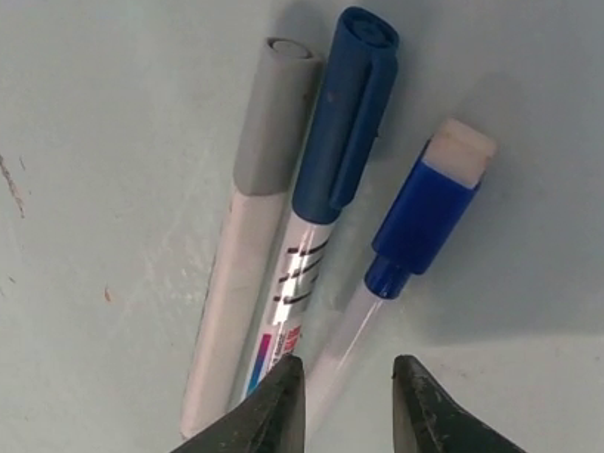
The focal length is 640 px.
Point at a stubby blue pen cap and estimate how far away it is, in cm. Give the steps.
Pixel: (359, 77)
Edges: (318, 223), (375, 15)
Size in the image = √((375 − 318)² + (223 − 15)²) = 216 px
Actual size ≈ 4.1 cm
Depth = focal length × actual size ÷ size in the image = 640 × 4.1 ÷ 216 = 12.1 cm
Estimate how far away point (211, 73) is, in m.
0.133
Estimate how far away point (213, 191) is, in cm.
15.0
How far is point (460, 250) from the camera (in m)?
0.138
